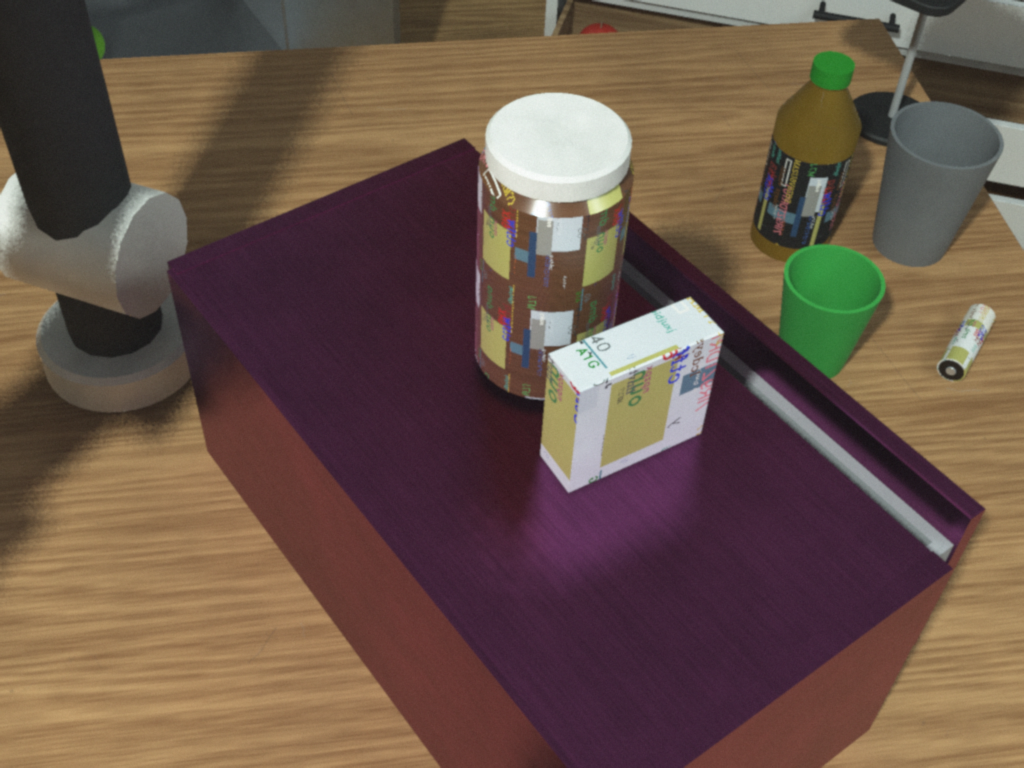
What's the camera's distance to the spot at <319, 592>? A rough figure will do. 77 centimeters.
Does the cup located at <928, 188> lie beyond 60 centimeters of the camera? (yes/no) Yes.
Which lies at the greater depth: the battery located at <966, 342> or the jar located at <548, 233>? The battery.
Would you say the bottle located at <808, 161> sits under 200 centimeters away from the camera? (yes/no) Yes.
